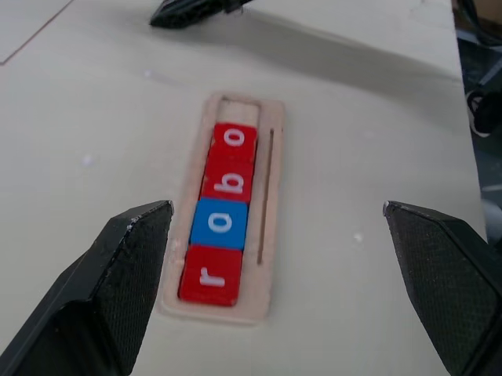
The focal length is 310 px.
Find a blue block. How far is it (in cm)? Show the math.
Location: (220, 219)
Edges: (194, 220), (245, 226)
Size in the image = √((245 - 194)² + (226 - 220)²) = 51 px
Physical size ≈ 2.9 cm
Depth = focal length × physical size / size in the image = 310 × 2.9 / 51 = 17.6 cm
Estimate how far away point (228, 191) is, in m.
0.190
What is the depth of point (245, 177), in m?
0.197
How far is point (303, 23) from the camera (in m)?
0.312
